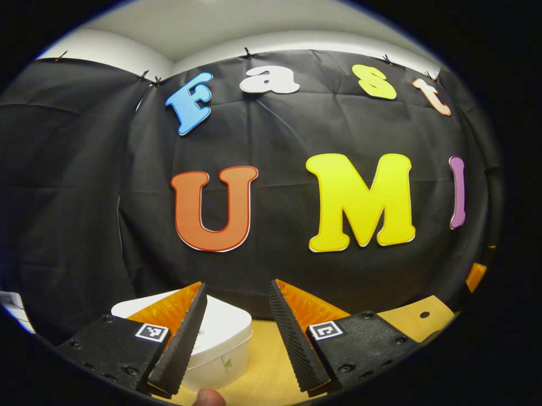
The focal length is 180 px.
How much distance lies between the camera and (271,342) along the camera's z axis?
0.413m

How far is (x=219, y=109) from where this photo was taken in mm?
584

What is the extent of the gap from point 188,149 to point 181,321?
0.649m

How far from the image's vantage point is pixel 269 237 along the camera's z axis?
1.705 ft

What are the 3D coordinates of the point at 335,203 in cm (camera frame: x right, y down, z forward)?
(18.3, 0.0, 48.6)

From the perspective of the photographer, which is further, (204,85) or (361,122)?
(204,85)

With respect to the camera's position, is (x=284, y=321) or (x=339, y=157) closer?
(x=284, y=321)

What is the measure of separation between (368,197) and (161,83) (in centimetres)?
113.4

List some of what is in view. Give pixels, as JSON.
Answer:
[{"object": "bench", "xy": [270, 360]}]

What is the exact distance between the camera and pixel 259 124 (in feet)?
1.829

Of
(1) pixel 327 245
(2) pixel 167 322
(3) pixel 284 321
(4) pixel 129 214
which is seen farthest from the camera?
(4) pixel 129 214

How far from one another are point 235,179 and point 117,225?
568 mm

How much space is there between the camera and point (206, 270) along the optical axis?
1.785ft

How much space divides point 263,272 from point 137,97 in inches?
44.89

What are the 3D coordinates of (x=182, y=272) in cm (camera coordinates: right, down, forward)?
(-31.7, 29.0, 55.7)

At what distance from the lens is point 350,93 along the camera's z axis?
52.2cm

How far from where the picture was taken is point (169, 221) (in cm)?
57.5

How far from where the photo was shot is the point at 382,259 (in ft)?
1.514
